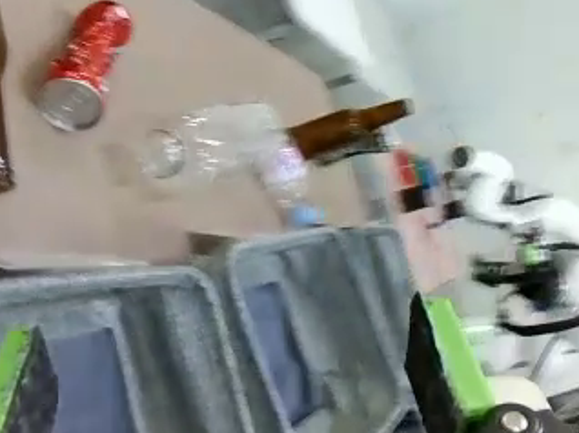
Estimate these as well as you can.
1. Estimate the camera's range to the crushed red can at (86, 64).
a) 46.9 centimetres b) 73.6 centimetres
a) 46.9 centimetres
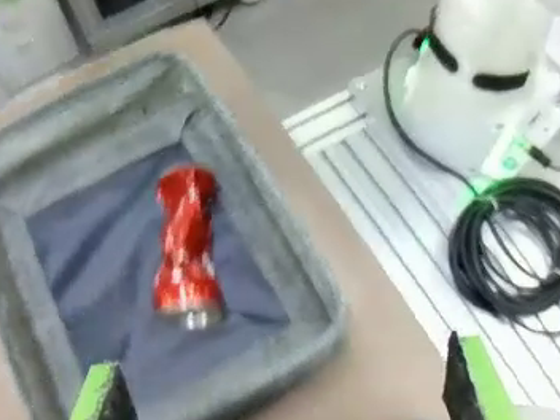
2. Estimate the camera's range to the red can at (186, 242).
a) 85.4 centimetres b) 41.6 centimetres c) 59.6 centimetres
b) 41.6 centimetres
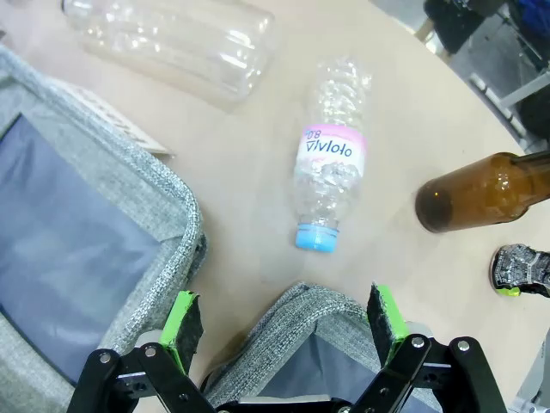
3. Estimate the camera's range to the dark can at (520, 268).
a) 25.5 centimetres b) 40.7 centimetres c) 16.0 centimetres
a) 25.5 centimetres
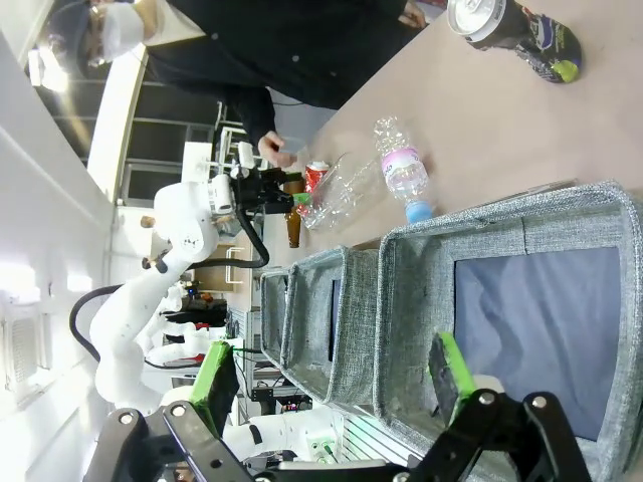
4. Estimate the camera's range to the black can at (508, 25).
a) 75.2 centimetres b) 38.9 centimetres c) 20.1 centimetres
c) 20.1 centimetres
